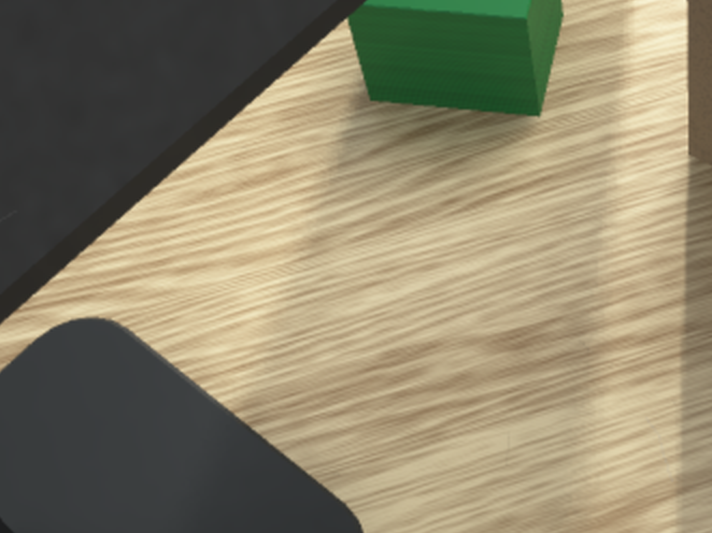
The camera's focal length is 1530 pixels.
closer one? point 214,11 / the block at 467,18 point 214,11
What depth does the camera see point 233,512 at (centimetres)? 56.3 centimeters
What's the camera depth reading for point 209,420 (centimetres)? 58.5 centimeters
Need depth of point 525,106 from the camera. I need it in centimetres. 64.0 centimeters
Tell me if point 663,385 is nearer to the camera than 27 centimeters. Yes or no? no
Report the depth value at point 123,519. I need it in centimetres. 57.0 centimeters
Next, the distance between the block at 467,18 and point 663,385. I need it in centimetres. 16.3 centimeters
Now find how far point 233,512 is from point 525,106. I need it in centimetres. 20.7 centimeters
